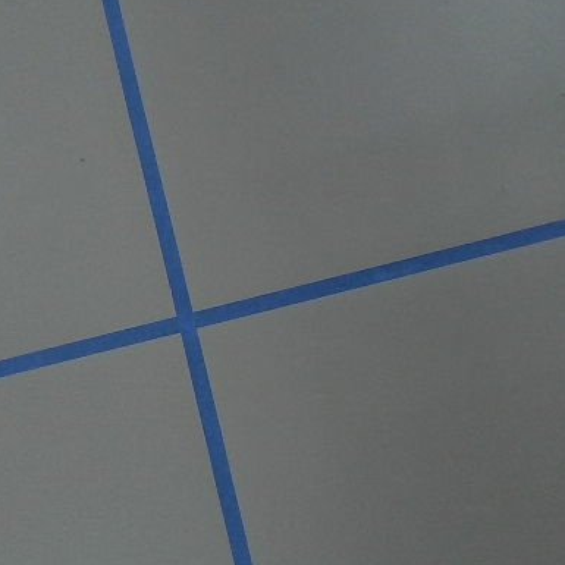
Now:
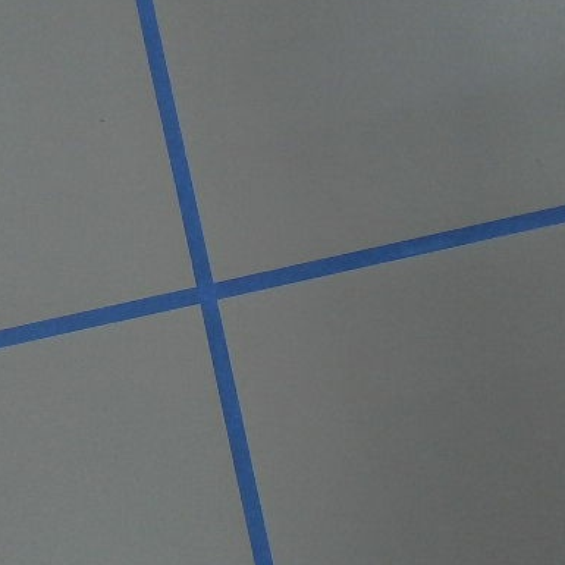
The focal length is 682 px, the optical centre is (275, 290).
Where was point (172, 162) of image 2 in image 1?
[150, 197]
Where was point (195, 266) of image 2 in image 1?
[175, 296]
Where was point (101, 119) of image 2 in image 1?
[82, 158]
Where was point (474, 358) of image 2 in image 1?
[446, 378]
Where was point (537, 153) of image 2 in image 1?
[501, 179]
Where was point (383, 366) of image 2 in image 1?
[359, 388]
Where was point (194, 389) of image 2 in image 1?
[176, 416]
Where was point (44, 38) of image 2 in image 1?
[26, 83]
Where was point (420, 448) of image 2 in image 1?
[397, 467]
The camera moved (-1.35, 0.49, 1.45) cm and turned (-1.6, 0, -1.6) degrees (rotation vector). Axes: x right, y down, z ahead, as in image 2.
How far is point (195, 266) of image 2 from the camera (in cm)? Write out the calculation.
In image 1: (175, 296)
Lens distortion: small
With the camera's turn undone = (175, 296) rotated by (1.6, 0, 1.6) degrees = (175, 274)
Shift in x = 175 − 195 = -20 px
Pixels from centre = 175 − 275 = -100 px
Depth = (focal length × move right − pixels from centre × move ahead) / shift = (682 × (-1.35) − (-100) × 1.45) / (-20) = (-920.7 − (-145)) / (-20) = -775.7 / (-20) = 38.8 cm
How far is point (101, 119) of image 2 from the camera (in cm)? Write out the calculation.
In image 1: (82, 158)
Lens distortion: small
With the camera's turn undone = (82, 158) rotated by (1.6, 0, 1.6) degrees = (85, 133)
Shift in x = 85 − 101 = -16 px
Pixels from centre = 85 − 275 = -190 px
Depth = (focal length × move right − pixels from centre × move ahead) / shift = (682 × (-1.35) − (-190) × 1.45) / (-16) = (-920.7 − (-275.5)) / (-16) = -645.2 / (-16) = 40.3 cm
